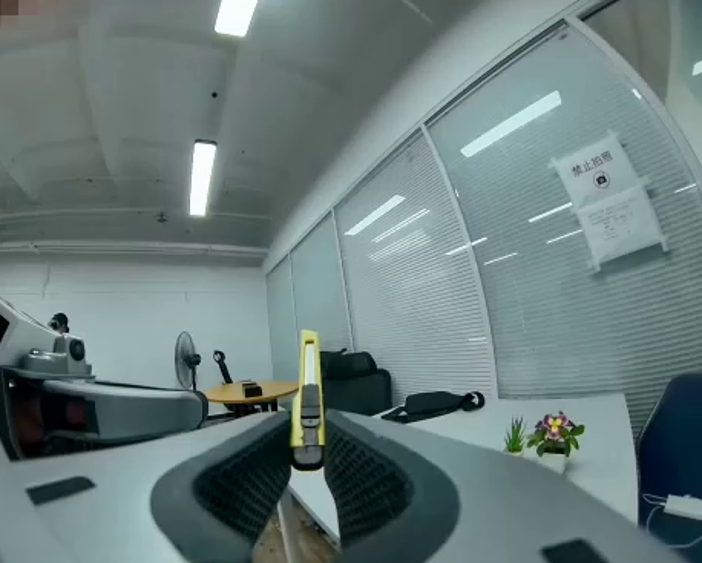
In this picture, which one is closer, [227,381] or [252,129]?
[252,129]

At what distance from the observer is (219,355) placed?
2.656m

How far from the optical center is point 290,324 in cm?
291.1

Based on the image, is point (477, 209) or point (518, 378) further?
point (477, 209)

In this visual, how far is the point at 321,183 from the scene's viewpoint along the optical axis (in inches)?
93.01

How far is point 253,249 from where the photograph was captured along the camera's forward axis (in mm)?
3475

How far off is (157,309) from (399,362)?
357.3 cm

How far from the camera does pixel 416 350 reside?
1393 mm

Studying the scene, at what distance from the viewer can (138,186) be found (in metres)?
2.478

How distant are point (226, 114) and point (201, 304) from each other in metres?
2.758

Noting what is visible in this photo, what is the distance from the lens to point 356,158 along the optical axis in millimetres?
1911

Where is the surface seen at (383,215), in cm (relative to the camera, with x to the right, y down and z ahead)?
(24.3, -47.5, 166.8)

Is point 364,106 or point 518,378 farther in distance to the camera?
point 364,106

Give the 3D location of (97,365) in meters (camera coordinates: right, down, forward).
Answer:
(-3.712, 1.211, 2.038)

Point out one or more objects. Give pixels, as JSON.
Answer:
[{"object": "utility knife", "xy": [305, 398]}]

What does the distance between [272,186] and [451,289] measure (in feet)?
10.117

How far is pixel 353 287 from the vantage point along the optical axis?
1.922m

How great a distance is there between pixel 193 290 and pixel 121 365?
166.7 cm
